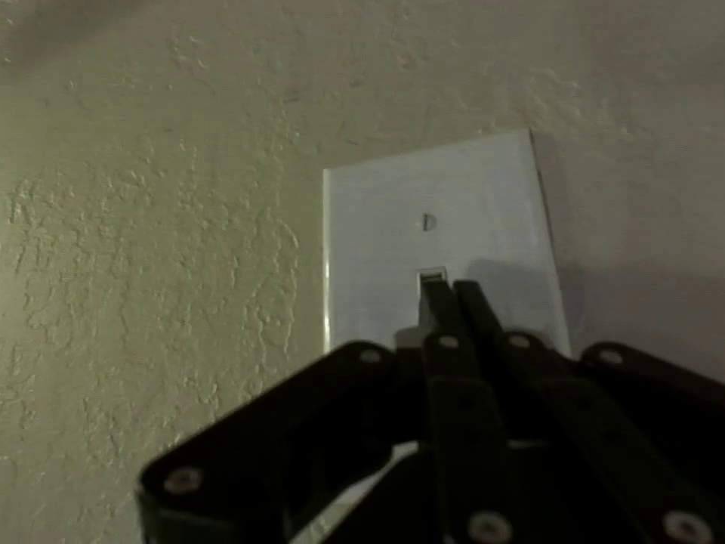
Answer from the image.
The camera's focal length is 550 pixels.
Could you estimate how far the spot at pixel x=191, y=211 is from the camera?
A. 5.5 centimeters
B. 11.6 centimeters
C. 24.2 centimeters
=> C
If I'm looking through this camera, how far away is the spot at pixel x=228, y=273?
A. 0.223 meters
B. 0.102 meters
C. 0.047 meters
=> A
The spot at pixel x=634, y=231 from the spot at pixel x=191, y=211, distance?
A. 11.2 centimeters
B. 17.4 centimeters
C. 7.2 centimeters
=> B
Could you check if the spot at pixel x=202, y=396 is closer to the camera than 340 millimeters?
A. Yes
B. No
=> A
